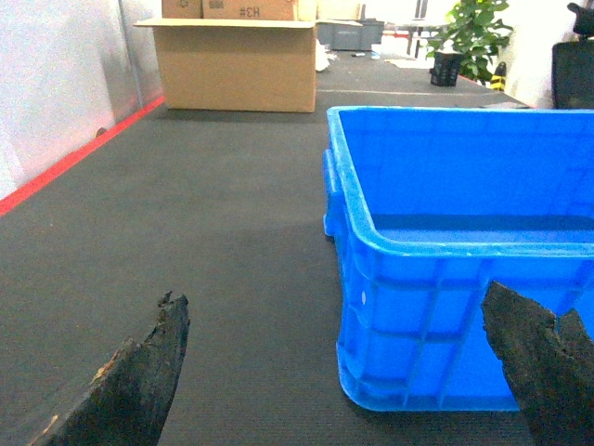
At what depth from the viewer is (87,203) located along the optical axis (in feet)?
2.055

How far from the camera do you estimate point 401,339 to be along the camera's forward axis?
26.7cm

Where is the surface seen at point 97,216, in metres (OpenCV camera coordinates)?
(-0.327, -0.023, 0.588)

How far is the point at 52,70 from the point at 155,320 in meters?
0.924

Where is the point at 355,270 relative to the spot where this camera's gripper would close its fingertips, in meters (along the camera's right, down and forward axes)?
(0.026, 0.006, 0.165)

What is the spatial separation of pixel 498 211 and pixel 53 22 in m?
0.939

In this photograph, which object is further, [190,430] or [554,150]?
[554,150]

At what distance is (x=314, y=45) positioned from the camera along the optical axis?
102.3 cm

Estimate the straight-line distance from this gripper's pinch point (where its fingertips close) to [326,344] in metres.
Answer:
0.284

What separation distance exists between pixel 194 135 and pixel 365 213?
0.784m

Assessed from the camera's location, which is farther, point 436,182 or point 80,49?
point 80,49

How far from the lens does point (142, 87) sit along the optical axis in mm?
1166

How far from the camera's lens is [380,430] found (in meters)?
0.297

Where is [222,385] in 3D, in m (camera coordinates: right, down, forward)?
(-0.074, 0.136, 0.329)

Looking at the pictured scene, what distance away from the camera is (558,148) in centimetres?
51.3

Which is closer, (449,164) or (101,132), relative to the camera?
(449,164)

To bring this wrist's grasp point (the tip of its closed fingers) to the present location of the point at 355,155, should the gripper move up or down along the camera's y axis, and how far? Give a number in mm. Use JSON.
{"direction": "up", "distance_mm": 125}

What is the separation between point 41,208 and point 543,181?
77.2cm

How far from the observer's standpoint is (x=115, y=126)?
997mm

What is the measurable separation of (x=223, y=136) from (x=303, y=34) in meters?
0.356

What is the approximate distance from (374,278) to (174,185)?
0.547 metres

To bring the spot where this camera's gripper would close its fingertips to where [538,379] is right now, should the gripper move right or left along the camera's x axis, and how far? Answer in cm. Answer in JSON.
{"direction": "right", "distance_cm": 4.2}

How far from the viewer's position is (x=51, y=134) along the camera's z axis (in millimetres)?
781

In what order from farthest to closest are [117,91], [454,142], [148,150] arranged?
1. [117,91]
2. [148,150]
3. [454,142]

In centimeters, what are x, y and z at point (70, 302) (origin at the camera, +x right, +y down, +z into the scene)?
(-26.3, 8.0, 41.7)

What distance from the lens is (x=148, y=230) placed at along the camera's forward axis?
54.9cm

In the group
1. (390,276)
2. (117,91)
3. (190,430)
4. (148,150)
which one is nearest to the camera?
(390,276)
